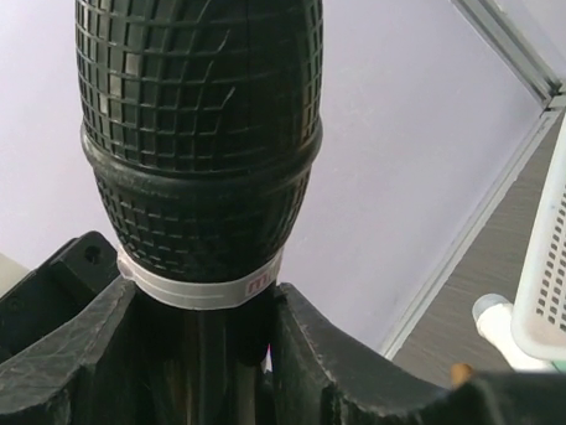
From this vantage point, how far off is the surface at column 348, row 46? The camera is 758 mm from the surface at column 348, row 46.
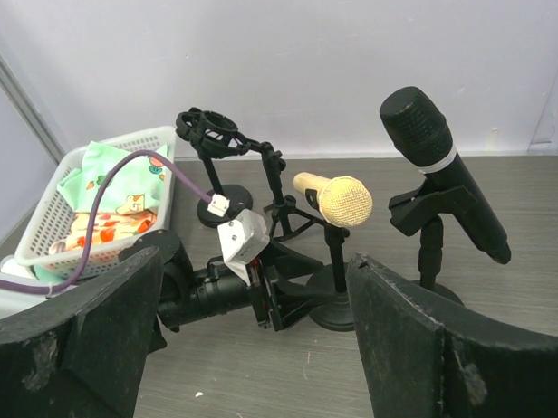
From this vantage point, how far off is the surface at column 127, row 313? The camera is 111 mm from the surface at column 127, row 313.
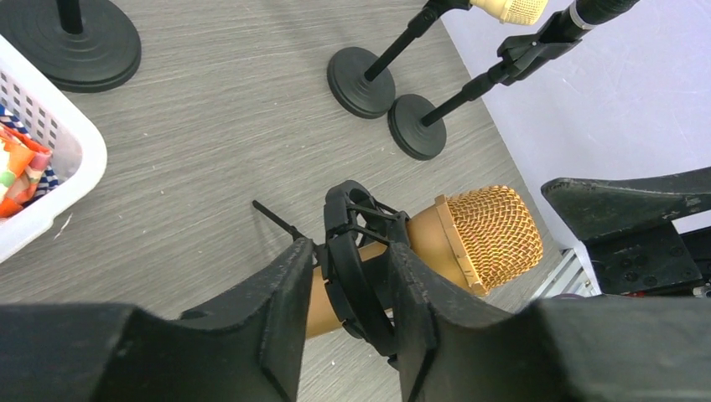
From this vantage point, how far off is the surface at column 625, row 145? The camera is 584 mm from the surface at column 625, row 145.
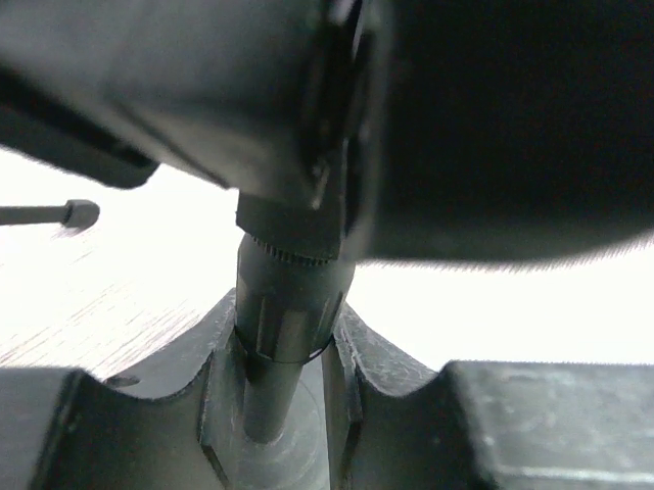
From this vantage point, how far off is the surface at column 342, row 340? The camera is 99 mm from the surface at column 342, row 340.
